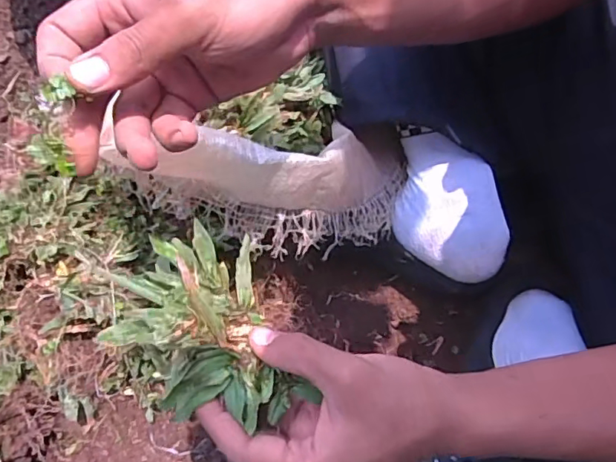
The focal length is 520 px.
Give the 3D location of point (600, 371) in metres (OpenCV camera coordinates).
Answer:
(0.171, 0.082, 0.304)

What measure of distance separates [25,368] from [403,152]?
0.42m

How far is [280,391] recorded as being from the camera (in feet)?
0.97

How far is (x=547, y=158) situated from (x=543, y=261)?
12.8cm

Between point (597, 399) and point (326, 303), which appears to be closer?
point (597, 399)

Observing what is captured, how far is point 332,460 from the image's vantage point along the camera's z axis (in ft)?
0.86

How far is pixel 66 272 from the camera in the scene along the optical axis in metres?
0.49

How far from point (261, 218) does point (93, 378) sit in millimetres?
242

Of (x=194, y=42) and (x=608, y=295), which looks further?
(x=608, y=295)

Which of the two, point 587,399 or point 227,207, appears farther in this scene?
point 227,207

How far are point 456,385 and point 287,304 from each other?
12.24 inches

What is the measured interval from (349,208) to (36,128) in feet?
1.27

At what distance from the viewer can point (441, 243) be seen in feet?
1.66

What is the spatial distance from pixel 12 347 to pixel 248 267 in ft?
1.04

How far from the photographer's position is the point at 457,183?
48.4cm

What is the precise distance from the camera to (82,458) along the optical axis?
1.806 feet

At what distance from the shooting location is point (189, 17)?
0.23 m

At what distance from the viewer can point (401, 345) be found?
609mm

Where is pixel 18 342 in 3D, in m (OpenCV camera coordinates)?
(-0.277, 0.106, 0.497)

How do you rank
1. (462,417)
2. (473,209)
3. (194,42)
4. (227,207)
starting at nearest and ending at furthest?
(194,42) < (462,417) < (227,207) < (473,209)

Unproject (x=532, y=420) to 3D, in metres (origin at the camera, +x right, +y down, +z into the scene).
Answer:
(0.119, 0.100, 0.274)

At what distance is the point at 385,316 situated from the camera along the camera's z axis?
604 mm

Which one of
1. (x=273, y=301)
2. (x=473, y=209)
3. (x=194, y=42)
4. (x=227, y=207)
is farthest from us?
(x=273, y=301)
